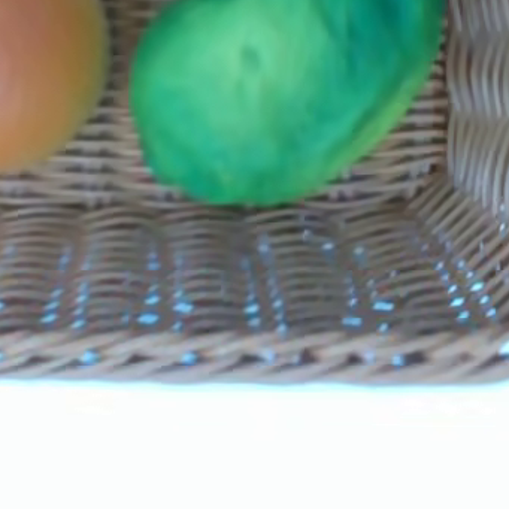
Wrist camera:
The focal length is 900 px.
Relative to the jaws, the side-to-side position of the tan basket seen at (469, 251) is 0.066 metres to the right.
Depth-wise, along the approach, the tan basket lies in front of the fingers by 0.114 metres.
